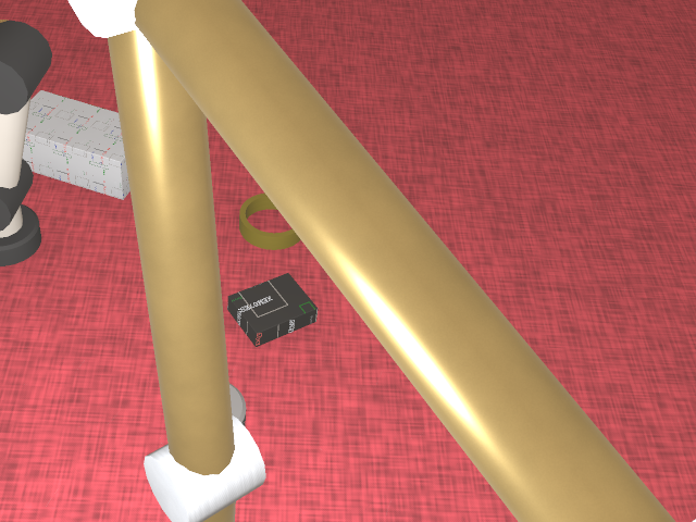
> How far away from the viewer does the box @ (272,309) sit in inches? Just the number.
46.0
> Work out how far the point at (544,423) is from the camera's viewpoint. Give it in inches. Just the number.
15.8
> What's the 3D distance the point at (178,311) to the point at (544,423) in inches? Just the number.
12.8
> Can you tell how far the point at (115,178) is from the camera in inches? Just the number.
51.1
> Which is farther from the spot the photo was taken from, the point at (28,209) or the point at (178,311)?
point at (28,209)
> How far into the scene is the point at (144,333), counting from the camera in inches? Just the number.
45.4
